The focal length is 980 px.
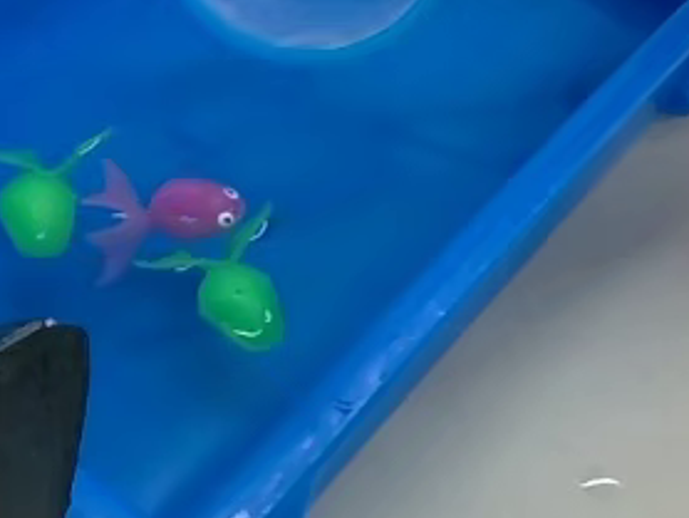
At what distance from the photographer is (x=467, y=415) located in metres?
0.25

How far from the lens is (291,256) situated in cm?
26.0

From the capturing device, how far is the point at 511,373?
26.2cm

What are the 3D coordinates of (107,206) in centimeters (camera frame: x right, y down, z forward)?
(-6.2, -1.4, 25.7)

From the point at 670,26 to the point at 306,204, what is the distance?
0.11m

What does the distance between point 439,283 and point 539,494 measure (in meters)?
0.08

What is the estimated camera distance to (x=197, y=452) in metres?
0.23

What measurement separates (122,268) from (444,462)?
0.10 metres

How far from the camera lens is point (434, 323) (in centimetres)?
18.7

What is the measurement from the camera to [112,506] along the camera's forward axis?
0.511 ft

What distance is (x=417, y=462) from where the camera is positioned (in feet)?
0.80

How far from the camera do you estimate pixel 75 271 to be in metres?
0.25

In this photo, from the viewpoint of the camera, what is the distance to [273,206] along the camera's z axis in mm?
269

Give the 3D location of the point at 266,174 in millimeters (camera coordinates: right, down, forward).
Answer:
(-22, -24, 276)

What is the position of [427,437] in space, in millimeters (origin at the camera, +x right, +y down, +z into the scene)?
(21, 46, 248)
